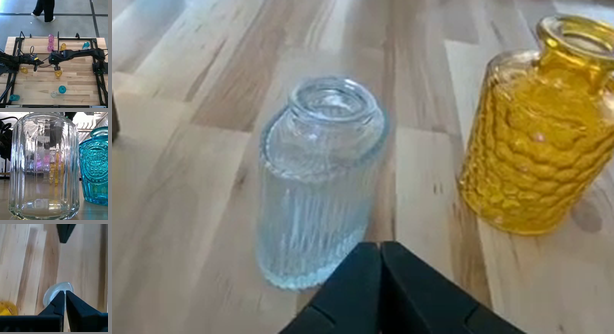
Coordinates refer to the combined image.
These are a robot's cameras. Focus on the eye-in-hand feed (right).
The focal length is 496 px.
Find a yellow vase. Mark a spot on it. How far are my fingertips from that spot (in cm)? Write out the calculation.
Where the fingertips would meet: pixel (383, 266), depth: about 11.0 cm
Yellow vase: pixel (552, 127), depth: about 21.5 cm
Forward = object depth - fingertip depth = 21.5 - 11.0 = 10.5 cm
Right of the fingertips: about 8.3 cm
Down from the fingertips: about -4.2 cm
Distance = sqrt(forward^2 + right^2 + down^2) = sqrt(10.5^2 + 8.3^2 + (-4.2)^2) = 14.0 cm
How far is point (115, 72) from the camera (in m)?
0.33
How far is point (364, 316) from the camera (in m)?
0.07
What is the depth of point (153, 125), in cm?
29.3
